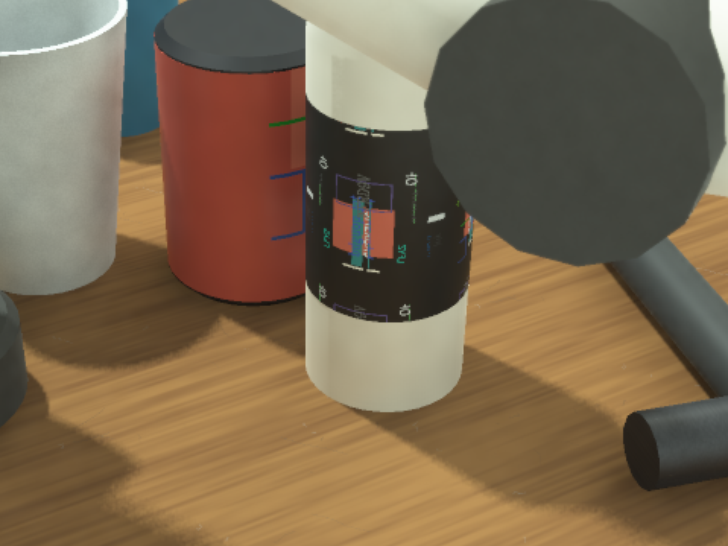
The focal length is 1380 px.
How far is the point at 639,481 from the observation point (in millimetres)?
476

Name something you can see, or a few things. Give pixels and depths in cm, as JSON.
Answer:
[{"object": "cup", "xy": [44, 133], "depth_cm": 51.6}, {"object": "can", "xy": [234, 146], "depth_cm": 51.6}]

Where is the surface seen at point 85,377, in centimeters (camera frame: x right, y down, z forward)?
(-10.5, 4.0, 51.8)

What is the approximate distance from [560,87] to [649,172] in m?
0.02

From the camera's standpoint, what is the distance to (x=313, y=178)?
47.1 centimetres

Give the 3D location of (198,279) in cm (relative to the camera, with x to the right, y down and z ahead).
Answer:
(-6.7, 0.2, 55.6)

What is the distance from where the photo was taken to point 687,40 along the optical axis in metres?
0.26

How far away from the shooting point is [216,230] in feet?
1.77

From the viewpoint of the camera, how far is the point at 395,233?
464mm

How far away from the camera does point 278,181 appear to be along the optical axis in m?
0.53

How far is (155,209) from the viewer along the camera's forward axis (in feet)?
2.04

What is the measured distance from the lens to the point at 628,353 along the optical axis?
540 mm

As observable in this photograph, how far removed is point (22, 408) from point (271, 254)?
0.11m
